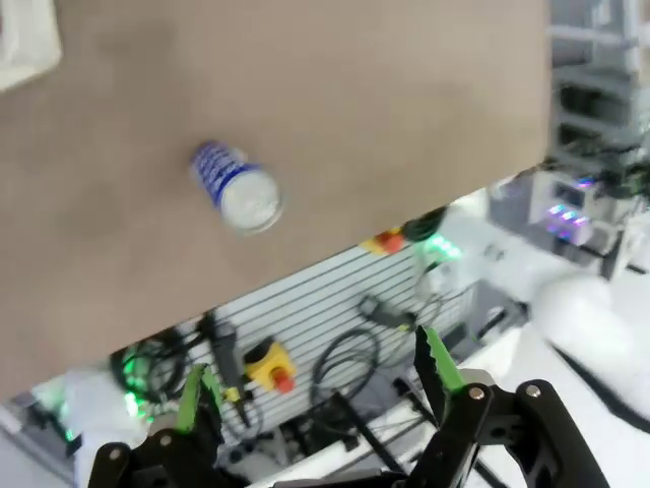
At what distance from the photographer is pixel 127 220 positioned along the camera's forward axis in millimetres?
349

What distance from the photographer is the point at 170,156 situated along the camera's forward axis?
0.345m

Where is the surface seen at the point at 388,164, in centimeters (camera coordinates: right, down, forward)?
(8.4, -12.0, 49.2)

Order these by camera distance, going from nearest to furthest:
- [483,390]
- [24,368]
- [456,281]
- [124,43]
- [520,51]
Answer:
[483,390]
[124,43]
[24,368]
[520,51]
[456,281]

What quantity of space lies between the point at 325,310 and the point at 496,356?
0.677 metres

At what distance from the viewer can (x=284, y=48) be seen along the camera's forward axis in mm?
352

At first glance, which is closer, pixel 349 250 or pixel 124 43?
pixel 124 43

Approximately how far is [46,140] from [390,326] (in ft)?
2.530

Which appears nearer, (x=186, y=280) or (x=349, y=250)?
(x=186, y=280)

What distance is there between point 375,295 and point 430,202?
297 mm

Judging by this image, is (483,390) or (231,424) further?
(231,424)

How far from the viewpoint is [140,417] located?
0.530 metres

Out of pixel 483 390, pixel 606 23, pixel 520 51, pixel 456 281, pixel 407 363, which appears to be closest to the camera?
pixel 483 390

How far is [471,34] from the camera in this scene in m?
0.462

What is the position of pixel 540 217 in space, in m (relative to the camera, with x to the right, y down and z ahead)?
(1.774, -0.287, 2.699)

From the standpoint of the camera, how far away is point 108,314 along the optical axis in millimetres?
379

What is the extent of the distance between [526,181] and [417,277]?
81.97 inches

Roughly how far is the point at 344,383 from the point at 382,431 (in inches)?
7.02

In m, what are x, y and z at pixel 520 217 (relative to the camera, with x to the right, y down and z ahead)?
(1.461, -0.261, 2.518)

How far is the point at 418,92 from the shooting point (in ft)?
1.518

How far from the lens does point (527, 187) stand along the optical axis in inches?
95.69

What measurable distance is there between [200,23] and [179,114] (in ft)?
0.311

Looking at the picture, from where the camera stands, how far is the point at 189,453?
8.5cm
